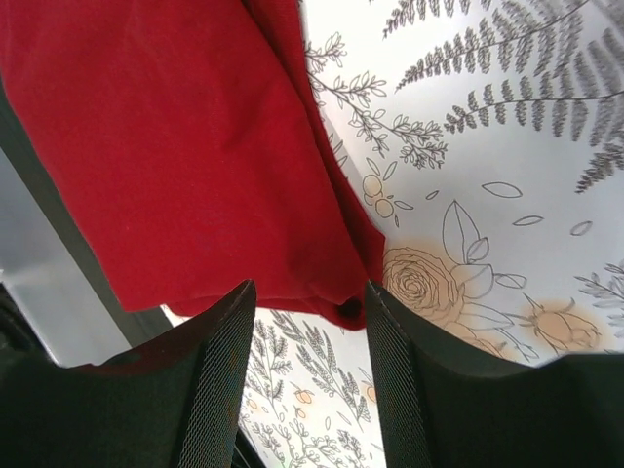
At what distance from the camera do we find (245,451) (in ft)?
1.123

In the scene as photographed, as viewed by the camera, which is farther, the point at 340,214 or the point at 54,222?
the point at 54,222

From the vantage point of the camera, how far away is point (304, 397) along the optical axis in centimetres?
25.2

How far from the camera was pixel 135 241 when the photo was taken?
9.41 inches

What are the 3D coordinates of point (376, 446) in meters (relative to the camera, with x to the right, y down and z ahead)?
(0.039, 0.124, 0.227)

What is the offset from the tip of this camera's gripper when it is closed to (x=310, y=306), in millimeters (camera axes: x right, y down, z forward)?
(1, 14, 37)

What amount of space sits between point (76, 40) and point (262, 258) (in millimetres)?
138

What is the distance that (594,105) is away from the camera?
10.6cm

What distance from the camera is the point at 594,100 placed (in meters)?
0.105

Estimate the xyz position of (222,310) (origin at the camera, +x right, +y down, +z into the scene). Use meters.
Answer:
(-0.025, 0.020, 0.108)

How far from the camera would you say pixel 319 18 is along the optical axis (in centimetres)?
14.3

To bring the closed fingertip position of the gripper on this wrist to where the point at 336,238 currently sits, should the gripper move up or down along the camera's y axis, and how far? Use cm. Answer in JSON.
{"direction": "up", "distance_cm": 1.9}

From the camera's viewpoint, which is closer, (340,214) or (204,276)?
(340,214)

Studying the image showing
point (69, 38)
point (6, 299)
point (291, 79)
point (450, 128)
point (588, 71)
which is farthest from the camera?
point (6, 299)

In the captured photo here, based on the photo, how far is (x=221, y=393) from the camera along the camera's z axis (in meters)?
0.094

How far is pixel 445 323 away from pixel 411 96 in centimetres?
9.4

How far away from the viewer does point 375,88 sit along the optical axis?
0.141 m

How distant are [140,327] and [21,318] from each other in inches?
29.89

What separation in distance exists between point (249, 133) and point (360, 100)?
0.148 ft

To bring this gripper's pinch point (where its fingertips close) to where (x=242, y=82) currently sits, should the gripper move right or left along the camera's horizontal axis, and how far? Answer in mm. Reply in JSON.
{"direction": "left", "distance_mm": 25}

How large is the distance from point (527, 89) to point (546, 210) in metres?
0.039

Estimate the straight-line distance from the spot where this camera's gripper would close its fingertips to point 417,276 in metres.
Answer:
0.048

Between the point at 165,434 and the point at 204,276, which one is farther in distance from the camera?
the point at 204,276

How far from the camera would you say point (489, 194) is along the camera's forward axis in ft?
0.433

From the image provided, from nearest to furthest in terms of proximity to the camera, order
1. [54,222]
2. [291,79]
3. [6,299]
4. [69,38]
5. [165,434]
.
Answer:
[165,434] < [291,79] < [69,38] < [54,222] < [6,299]

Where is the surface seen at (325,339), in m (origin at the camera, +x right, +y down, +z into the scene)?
(0.007, 0.057, 0.216)

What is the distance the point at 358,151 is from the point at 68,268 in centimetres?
42.0
